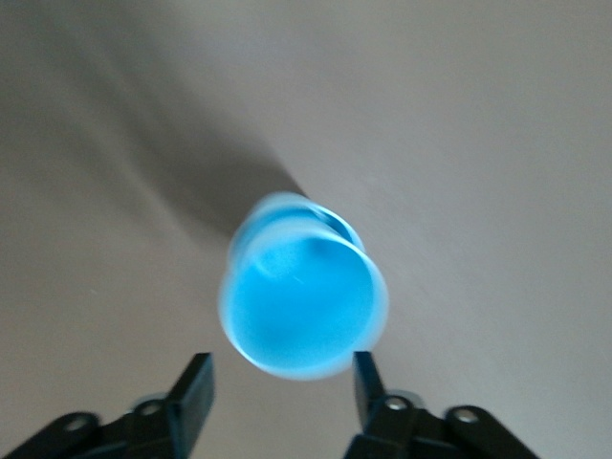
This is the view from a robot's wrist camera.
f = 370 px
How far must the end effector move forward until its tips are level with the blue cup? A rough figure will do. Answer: Roughly 11 cm ahead of the tips.
